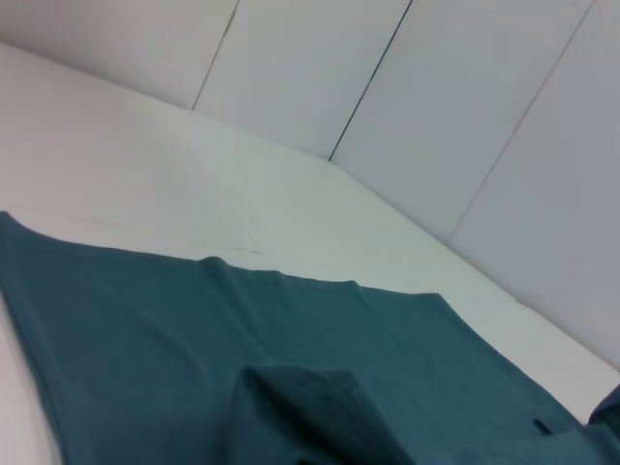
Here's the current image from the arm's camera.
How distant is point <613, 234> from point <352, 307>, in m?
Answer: They're about 0.563 m apart.
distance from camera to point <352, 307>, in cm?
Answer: That's 59.7 cm.
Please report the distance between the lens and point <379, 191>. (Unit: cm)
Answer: Roughly 130.6 cm from the viewpoint.
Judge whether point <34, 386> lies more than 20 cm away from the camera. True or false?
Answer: true
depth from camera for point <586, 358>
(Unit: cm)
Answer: The depth is 87.0 cm.
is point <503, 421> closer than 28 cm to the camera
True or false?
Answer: false
